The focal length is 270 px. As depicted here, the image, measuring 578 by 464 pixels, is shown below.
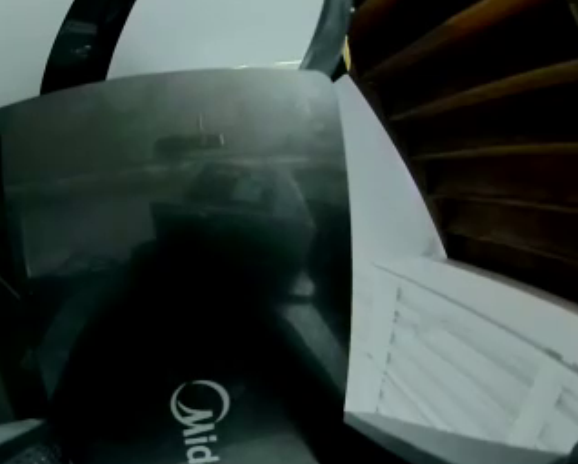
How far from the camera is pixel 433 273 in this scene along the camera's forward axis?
2.062m

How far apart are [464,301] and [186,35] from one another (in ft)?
6.846

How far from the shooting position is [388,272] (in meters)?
2.647

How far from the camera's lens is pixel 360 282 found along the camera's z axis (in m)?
3.400

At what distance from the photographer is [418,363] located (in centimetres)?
250.1

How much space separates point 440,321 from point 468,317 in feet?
1.962

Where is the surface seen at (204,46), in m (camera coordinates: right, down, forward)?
(-0.093, -0.242, 0.320)

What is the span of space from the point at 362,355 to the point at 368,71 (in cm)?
304.1

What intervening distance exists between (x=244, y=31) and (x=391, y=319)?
3.128 m

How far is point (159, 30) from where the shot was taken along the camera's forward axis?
27.4 cm

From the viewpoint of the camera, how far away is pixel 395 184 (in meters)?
1.905

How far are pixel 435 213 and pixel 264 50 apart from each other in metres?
1.930

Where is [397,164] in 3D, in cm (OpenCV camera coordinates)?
(71.7, -44.9, 187.5)

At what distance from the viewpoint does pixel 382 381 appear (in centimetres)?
305.6

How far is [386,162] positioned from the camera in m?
1.852

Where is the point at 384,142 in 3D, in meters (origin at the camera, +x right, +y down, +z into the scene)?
(0.619, -0.573, 1.820)

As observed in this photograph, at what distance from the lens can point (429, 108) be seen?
1.428m
